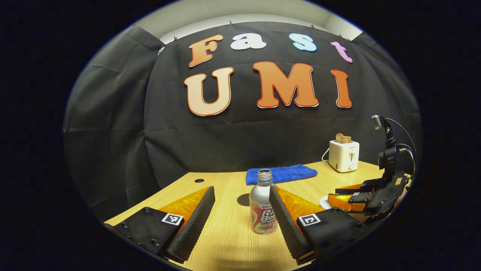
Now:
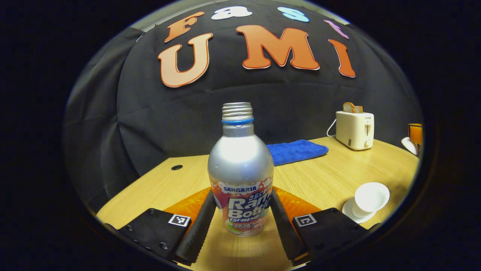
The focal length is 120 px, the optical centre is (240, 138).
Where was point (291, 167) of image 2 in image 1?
[287, 184]
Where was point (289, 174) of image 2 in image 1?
[286, 188]
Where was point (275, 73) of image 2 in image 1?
[282, 111]
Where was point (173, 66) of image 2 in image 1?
[199, 95]
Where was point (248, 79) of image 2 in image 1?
[260, 116]
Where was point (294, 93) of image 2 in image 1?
[295, 127]
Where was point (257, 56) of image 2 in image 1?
[269, 96]
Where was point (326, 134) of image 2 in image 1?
[321, 159]
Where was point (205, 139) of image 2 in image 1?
[223, 161]
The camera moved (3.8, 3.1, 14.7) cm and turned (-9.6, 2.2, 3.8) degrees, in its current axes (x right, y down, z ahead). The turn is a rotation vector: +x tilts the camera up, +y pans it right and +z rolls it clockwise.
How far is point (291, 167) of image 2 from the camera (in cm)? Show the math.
Match in image 1: (287, 184)
Lens distortion: too large to triangulate
Depth by eye ~ 30.8 cm
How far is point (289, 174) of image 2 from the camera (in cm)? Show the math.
Match in image 1: (286, 188)
Lens distortion: too large to triangulate
Depth by eye ~ 27.6 cm
